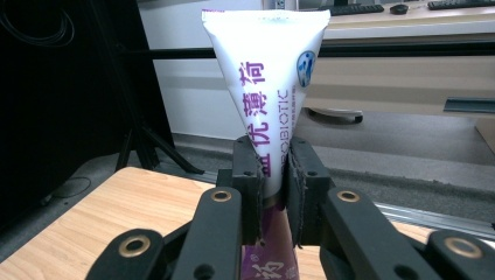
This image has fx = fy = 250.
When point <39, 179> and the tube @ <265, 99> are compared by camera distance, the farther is point <39, 179>.
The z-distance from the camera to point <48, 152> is 1.271 metres.
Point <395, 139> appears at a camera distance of 1.581 metres.
